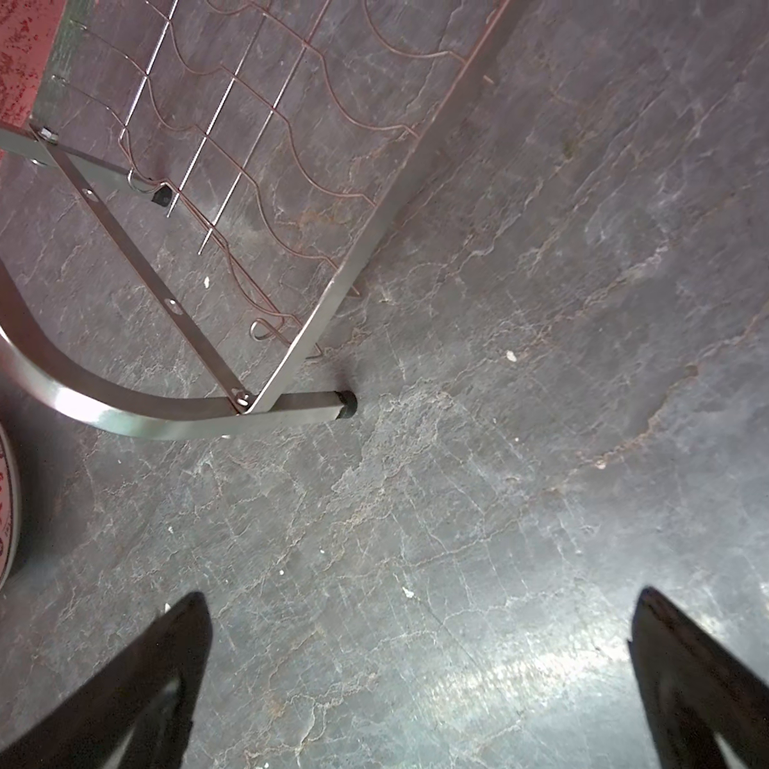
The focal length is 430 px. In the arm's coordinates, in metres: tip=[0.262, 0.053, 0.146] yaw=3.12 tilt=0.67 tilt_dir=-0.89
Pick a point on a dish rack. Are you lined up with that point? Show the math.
Dish rack: pixel (326, 49)
Where the gripper would land if it went straight down: (542, 493)
Offset right in the image: about -0.131 m
Offset up in the image: about 0.251 m
Image right, in the arm's axes = (cos(yaw), sin(yaw)) = (cos(3.12), sin(3.12)) = (-1.000, 0.022)
Image up, in the arm's axes = (-sin(yaw), cos(yaw)) = (-0.022, -1.000)
Move = offset right * image right + offset up * image up = -0.131 * (-1.000, 0.022) + 0.251 * (-0.022, -1.000) = (0.125, -0.254) m
Goal = tip + move = (0.262, 0.053) + (0.125, -0.254) = (0.387, -0.201) m
Length of the move = sqrt(0.125^2 + (-0.254)^2) = 0.283 m
Lined up (within 0.02 m)? 0.283 >= 0.02, so no
